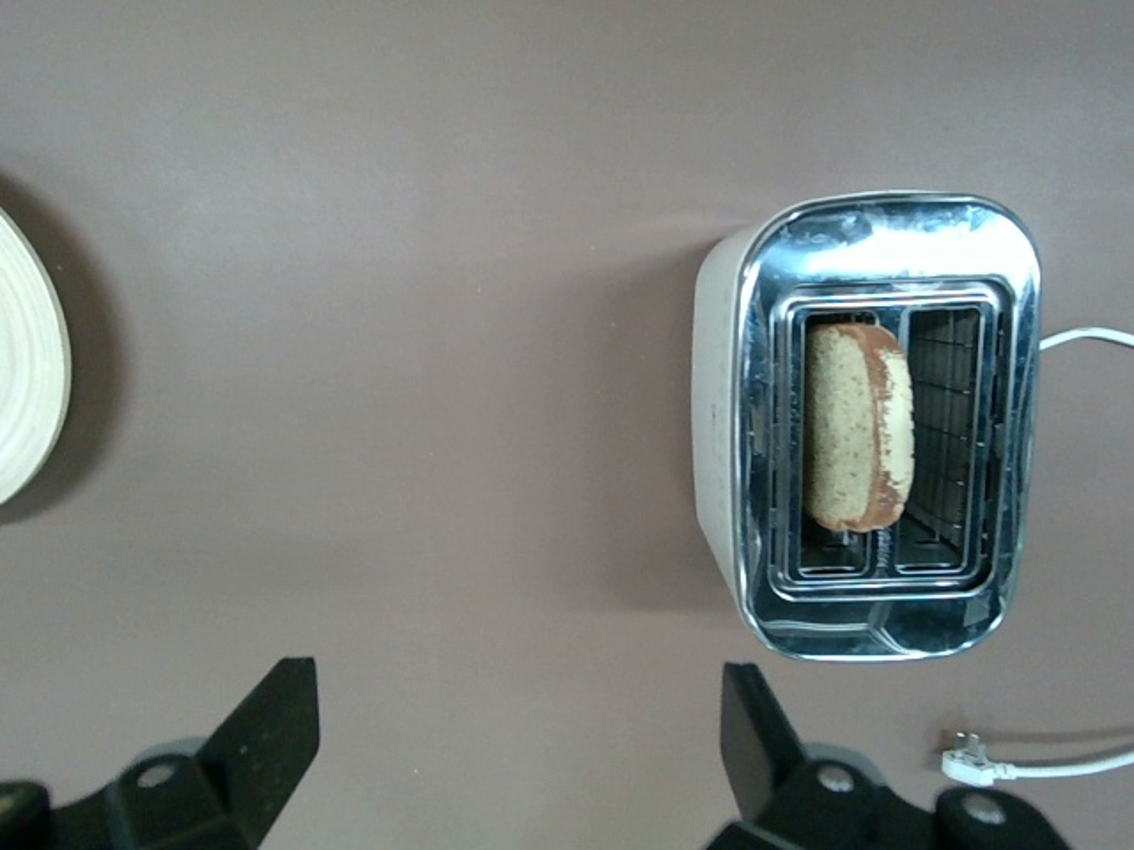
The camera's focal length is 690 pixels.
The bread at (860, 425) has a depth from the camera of 33.0 centimeters.
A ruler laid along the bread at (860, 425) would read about 10.4 centimeters.
